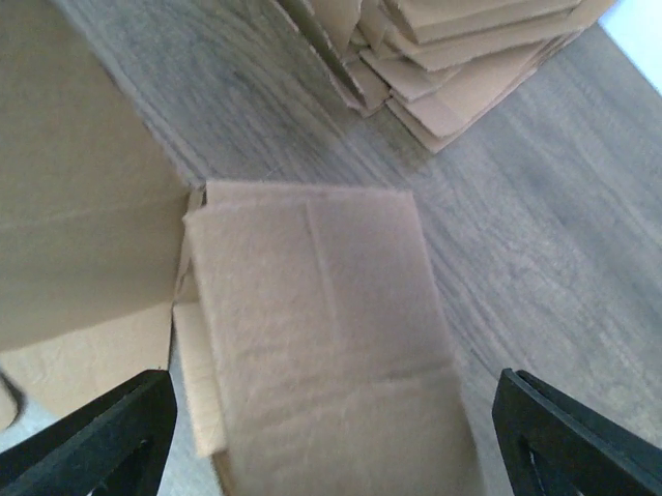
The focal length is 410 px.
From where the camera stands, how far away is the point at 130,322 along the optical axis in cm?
23.2

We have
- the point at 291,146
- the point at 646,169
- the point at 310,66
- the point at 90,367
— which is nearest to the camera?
the point at 90,367

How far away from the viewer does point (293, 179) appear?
0.972 ft

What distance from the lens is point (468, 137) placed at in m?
0.357

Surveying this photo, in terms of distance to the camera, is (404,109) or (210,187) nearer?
(210,187)

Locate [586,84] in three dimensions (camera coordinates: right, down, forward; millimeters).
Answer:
(272, -174, 427)

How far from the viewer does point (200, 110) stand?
11.36 inches

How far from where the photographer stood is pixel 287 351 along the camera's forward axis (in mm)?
72

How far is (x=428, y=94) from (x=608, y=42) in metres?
0.284

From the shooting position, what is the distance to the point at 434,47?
33.3cm

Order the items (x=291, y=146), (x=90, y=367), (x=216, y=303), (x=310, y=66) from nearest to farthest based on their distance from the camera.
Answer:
(x=216, y=303) → (x=90, y=367) → (x=291, y=146) → (x=310, y=66)

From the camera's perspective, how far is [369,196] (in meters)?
0.089

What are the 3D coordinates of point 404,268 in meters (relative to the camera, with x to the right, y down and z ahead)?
(0.016, 0.004, 0.087)

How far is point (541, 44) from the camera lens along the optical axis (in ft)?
1.304

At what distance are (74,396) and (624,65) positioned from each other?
603mm

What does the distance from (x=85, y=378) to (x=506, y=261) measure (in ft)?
1.016

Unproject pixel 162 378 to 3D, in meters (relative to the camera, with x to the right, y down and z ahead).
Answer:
(-0.037, 0.029, 0.089)

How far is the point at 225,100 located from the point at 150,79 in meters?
0.053

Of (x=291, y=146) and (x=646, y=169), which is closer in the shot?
(x=291, y=146)

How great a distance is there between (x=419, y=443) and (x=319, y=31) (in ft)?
0.856

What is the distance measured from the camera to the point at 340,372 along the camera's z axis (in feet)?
0.248

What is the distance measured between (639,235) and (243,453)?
452 millimetres
